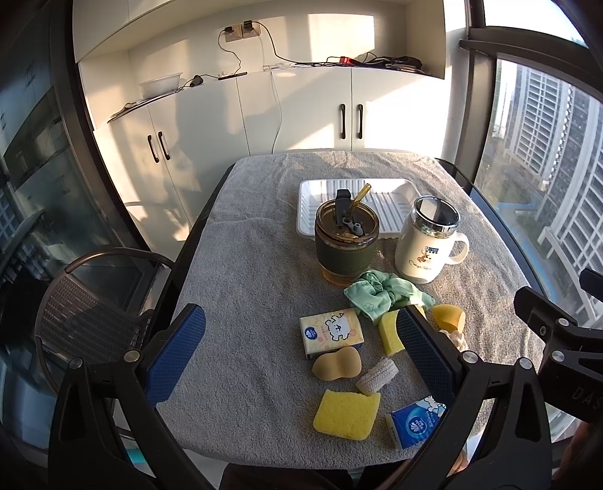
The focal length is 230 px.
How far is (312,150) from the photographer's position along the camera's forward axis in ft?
2.679

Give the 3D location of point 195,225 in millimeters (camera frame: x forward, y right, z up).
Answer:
(513, -247, 37)

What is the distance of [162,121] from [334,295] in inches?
34.81

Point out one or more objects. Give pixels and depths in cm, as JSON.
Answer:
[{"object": "tan peanut-shaped sponge", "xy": [336, 365], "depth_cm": 24.4}, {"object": "yellow tissue pack", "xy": [332, 332], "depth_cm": 27.8}]

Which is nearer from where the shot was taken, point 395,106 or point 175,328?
point 175,328

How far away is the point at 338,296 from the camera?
13.55 inches

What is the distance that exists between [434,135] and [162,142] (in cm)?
109.0

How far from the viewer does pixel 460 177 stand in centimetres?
61.1

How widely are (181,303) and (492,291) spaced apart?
55.0cm

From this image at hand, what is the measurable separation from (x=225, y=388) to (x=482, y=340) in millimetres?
380

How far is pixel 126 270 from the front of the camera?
1142mm

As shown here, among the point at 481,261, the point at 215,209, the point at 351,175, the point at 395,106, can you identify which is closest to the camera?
the point at 481,261

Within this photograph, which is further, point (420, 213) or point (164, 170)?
point (164, 170)

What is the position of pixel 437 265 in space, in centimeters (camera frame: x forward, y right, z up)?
(30.7, 20.8, -3.6)

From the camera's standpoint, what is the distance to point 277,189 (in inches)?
22.83

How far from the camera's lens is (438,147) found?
768 millimetres

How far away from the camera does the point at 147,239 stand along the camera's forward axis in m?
1.183

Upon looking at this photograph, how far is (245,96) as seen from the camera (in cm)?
67.1
